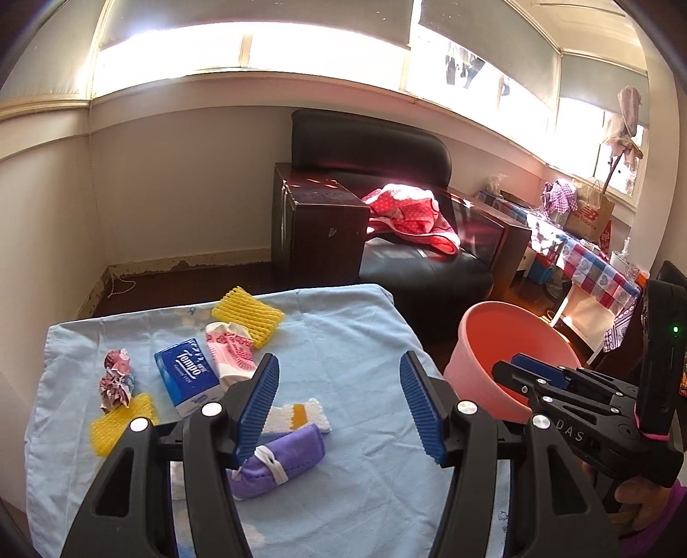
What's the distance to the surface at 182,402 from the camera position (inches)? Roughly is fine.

Around 8in.

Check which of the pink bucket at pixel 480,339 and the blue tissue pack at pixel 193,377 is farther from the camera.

The pink bucket.

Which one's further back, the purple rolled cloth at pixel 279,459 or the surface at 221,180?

The surface at 221,180.

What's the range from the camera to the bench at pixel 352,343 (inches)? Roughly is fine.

Around 13in.

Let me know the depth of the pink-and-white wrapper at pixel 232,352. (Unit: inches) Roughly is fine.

Around 10in.

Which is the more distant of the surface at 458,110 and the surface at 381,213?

The surface at 458,110.

